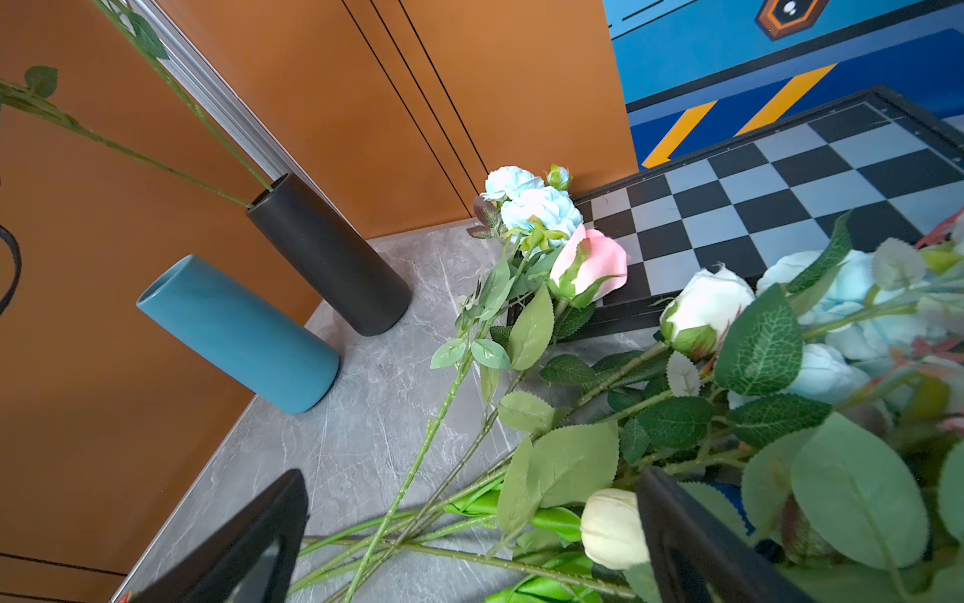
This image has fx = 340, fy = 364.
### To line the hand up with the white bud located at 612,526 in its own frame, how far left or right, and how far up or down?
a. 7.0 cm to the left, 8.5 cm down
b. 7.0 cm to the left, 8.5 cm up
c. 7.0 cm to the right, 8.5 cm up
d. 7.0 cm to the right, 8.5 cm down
d

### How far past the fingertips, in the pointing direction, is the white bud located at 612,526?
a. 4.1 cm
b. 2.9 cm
a

